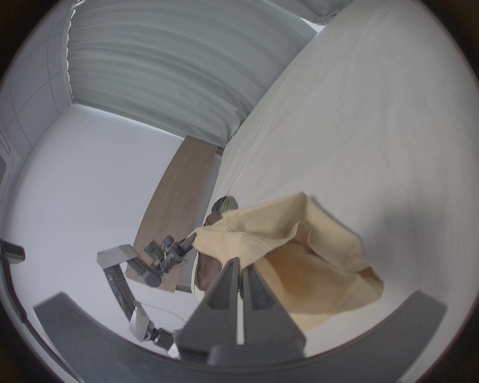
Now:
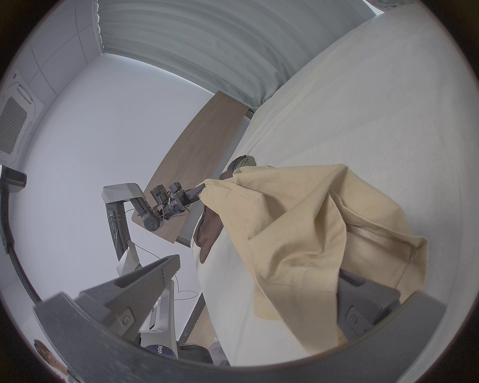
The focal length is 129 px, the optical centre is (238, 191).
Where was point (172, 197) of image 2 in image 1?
[167, 251]
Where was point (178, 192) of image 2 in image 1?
[172, 245]
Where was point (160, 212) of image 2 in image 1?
[158, 267]
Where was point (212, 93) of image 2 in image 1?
[182, 138]
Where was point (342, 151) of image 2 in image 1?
[306, 188]
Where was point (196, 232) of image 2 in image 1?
[196, 278]
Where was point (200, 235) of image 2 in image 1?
[201, 280]
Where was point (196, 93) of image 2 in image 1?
[166, 140]
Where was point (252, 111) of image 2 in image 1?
[221, 148]
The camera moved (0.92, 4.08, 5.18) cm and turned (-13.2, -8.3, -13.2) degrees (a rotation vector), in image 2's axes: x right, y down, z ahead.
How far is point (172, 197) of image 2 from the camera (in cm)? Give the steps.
In image 1: (167, 251)
Lens distortion: too large to triangulate
Depth ~ 41.9 cm
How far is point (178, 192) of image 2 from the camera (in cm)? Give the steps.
In image 1: (172, 245)
Lens distortion: too large to triangulate
Depth ~ 40.1 cm
